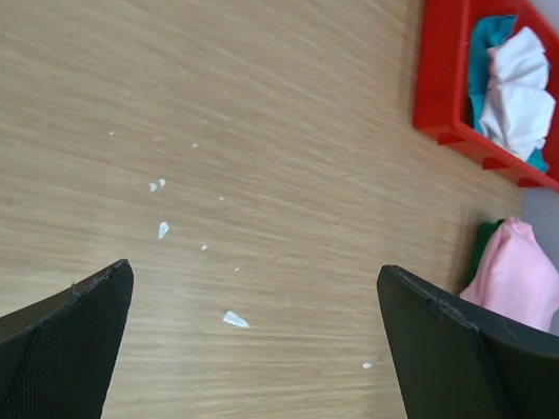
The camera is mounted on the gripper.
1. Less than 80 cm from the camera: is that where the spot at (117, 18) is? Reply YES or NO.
YES
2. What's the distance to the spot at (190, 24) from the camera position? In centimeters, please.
41.3 cm
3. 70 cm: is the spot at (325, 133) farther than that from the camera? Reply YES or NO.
NO
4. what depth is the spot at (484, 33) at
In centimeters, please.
75.3 cm
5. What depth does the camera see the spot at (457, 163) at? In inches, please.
28.1 in
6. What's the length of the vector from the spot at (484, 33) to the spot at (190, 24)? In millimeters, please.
585 mm
